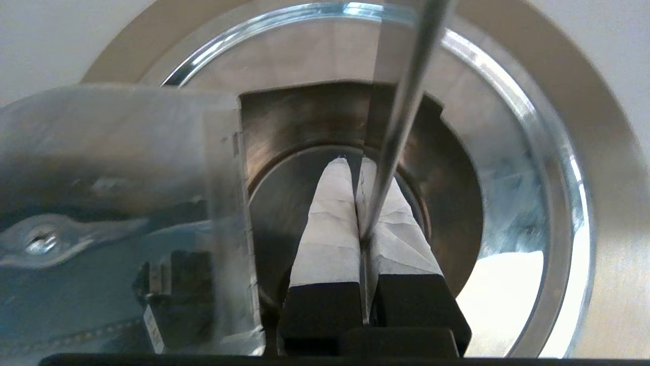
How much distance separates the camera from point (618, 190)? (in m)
0.150
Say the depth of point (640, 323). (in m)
0.137
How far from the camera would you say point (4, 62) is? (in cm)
18.2
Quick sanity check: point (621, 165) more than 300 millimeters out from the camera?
no
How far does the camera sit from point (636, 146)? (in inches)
6.0
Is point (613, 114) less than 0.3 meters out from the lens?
yes
